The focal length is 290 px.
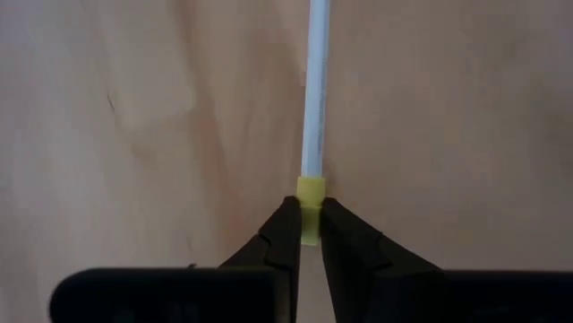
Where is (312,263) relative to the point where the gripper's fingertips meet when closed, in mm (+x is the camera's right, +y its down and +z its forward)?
(1, 26, 23)

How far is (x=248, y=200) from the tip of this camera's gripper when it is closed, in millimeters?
42

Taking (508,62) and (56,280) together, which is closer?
(508,62)

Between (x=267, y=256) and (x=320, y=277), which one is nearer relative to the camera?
(x=267, y=256)

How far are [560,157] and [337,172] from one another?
0.298ft

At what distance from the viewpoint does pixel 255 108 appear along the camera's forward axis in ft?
0.467

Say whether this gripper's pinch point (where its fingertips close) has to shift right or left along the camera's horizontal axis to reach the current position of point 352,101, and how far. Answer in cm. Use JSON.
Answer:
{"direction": "right", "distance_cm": 2.0}

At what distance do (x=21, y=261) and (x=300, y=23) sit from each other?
0.198m

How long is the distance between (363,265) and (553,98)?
0.398 feet

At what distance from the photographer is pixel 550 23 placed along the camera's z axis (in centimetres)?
12.2

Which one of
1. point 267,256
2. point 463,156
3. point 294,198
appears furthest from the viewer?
point 463,156

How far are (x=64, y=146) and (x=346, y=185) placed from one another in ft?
0.511

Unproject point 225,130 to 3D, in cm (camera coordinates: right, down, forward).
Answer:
(-3.1, -1.7, 14.4)

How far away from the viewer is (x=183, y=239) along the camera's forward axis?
144 mm

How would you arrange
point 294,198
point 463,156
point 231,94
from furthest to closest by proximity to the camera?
point 231,94
point 463,156
point 294,198

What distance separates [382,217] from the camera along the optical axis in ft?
0.423

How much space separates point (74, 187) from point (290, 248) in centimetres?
14.8

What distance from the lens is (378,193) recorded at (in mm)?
130

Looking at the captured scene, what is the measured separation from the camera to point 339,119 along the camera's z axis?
0.443 ft

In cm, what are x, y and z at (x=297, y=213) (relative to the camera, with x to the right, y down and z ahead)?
(0.3, 1.5, 9.1)

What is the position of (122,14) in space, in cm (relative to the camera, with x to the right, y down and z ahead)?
(-9.2, -8.3, 15.9)

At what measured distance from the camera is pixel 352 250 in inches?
2.70

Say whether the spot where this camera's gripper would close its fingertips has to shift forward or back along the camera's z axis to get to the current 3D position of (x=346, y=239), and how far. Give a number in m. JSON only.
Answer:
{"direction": "back", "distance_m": 0.036}

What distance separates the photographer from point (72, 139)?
16.0 cm

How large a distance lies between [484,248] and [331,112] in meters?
0.087

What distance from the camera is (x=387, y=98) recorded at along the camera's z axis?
13.2cm

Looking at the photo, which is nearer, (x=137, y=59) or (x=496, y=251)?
(x=496, y=251)
